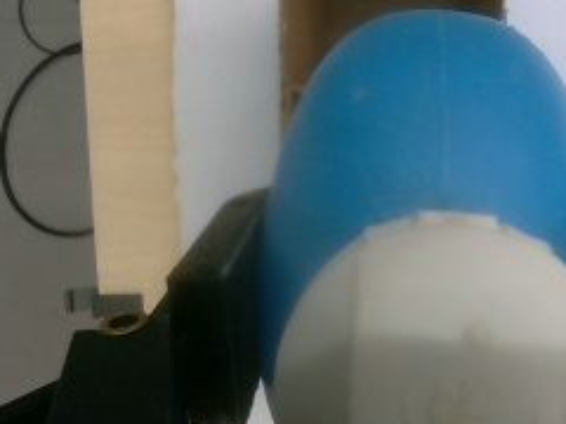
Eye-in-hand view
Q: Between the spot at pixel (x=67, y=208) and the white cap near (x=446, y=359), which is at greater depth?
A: spot at pixel (x=67, y=208)
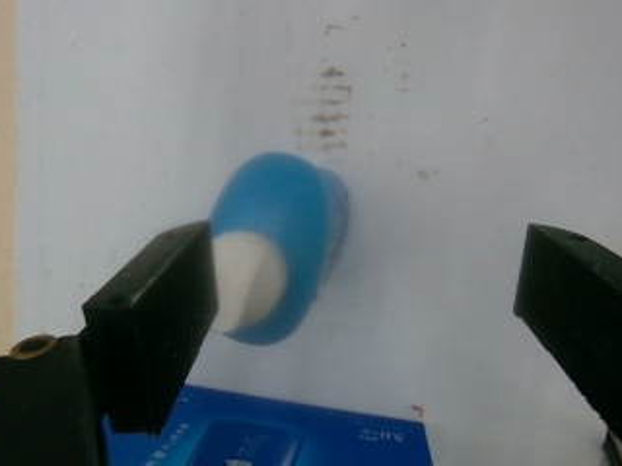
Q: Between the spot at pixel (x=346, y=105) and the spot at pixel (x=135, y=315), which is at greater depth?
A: spot at pixel (x=346, y=105)
